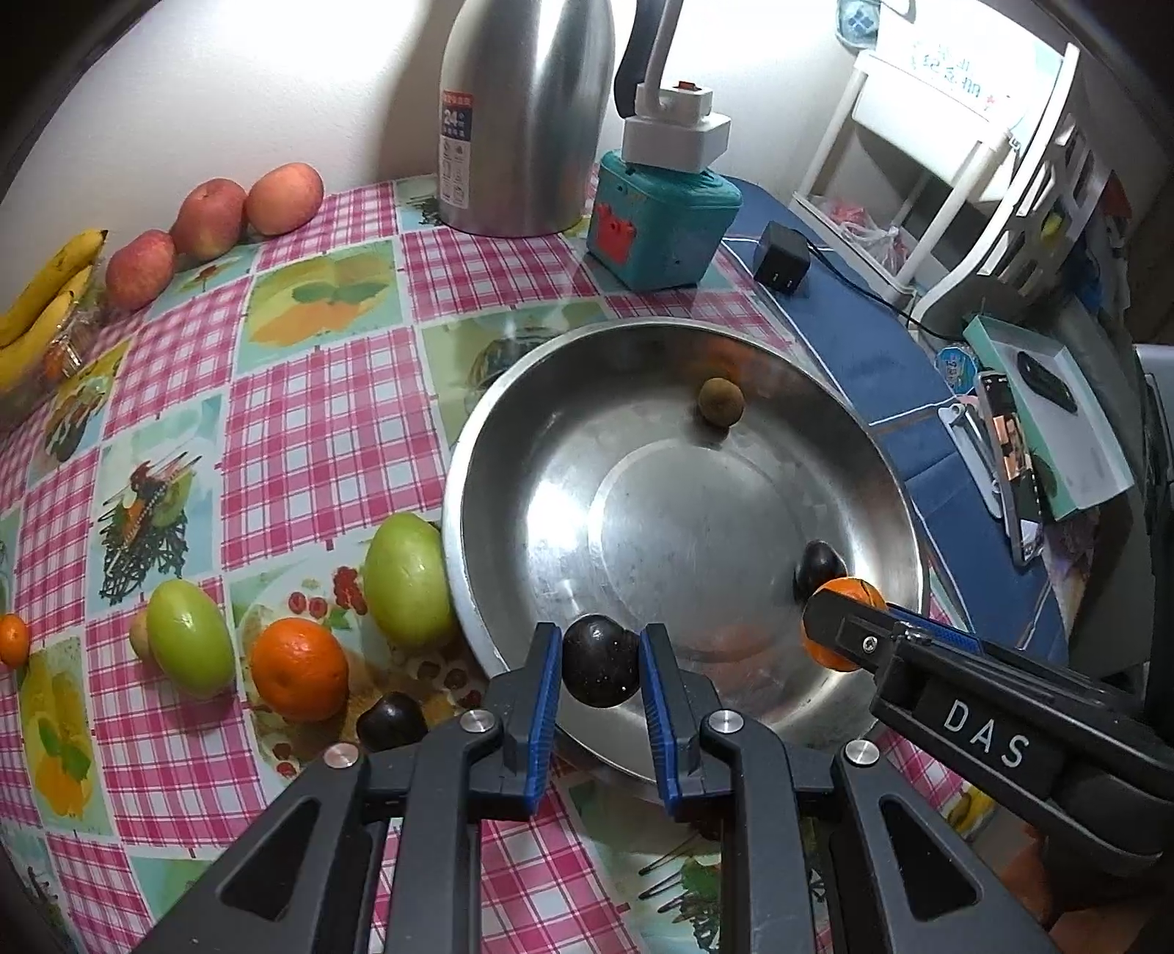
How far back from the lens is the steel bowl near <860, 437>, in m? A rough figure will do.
Roughly 0.22 m from the viewpoint.
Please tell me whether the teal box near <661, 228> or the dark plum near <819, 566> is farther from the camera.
Probably the teal box.
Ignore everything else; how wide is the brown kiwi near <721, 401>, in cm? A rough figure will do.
It's about 3 cm across.
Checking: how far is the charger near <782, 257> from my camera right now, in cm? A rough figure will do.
Maybe 30 cm.
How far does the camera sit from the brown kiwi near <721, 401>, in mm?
I'd estimate 228 mm.
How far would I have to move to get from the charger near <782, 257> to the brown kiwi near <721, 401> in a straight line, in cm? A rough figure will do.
Somewhere around 18 cm.
